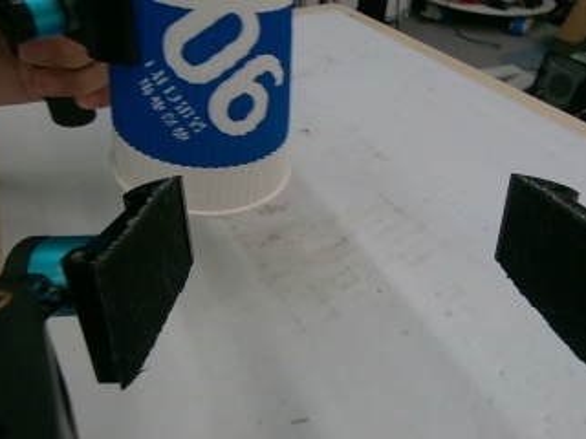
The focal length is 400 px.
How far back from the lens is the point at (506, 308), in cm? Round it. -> about 24 cm
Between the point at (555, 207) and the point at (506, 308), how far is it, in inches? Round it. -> about 7 in
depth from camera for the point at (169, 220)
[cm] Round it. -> about 9 cm
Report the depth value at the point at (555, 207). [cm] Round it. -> about 8 cm
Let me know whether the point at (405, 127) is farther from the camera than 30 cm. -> yes
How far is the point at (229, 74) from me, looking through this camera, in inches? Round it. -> about 5 in
